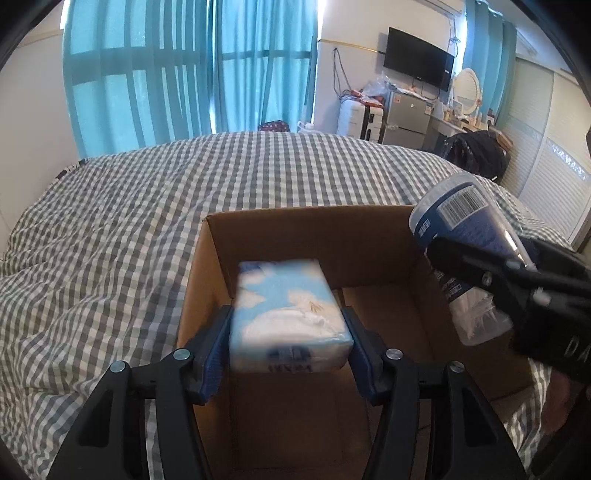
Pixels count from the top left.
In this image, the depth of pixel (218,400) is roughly 0.128 m.
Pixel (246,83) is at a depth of 1.609 m.
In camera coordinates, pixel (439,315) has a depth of 0.182 m.
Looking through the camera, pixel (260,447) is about 0.133 m away.
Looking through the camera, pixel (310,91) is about 1.665 m away.
